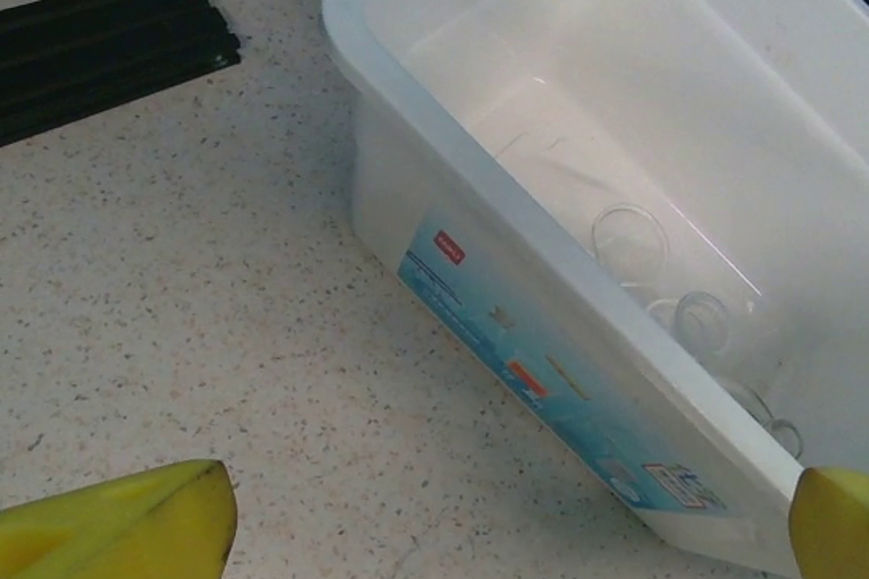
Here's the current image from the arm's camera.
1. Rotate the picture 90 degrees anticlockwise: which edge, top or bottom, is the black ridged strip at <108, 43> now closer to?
bottom
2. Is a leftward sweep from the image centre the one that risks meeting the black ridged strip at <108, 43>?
yes
